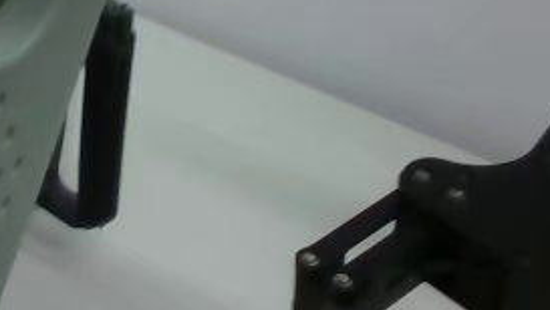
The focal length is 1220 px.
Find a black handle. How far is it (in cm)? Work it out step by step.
Pixel: (85, 208)
Endpoints: (71, 227), (134, 25)
Apparent span = sqrt((134 - 71)**2 + (227 - 25)**2) = 212 px
Physical span ~ 8.5 cm
Depth = focal length * physical span / apparent span = 1220 * 8.5 / 212 = 48.9 cm
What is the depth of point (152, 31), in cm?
86.1
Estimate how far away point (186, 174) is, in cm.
62.6
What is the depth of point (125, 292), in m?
0.489
